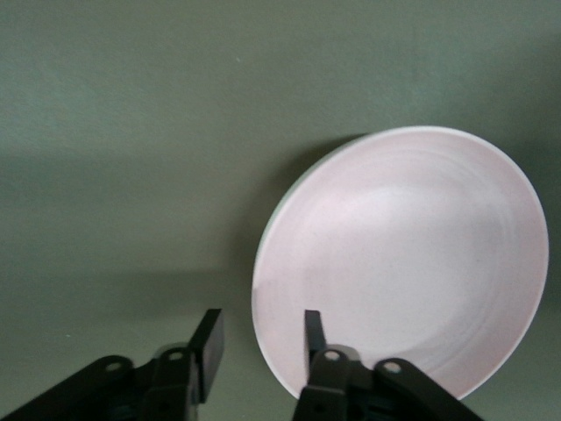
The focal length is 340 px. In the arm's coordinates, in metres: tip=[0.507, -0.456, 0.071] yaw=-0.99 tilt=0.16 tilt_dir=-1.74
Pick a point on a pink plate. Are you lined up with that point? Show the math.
Pink plate: pixel (394, 263)
Spot straight below the gripper: (258, 307)
Offset right in the image ≈ 0.096 m
Offset up in the image ≈ 0.013 m
Image right, in the arm's axes = (cos(yaw), sin(yaw)) = (cos(-0.99), sin(-0.99)) = (0.549, -0.836)
Image up, in the arm's axes = (-sin(yaw), cos(yaw)) = (0.836, 0.549)
Move = offset right × image right + offset up × image up = 0.096 × (0.549, -0.836) + 0.013 × (0.836, 0.549) = (0.064, -0.073) m
Target = tip + move = (0.507, -0.456) + (0.064, -0.073) = (0.571, -0.529) m
Length of the move = √(0.064² + (-0.073)²) = 0.097 m
Lined up (within 0.02 m)? 0.097 ≥ 0.02, so no
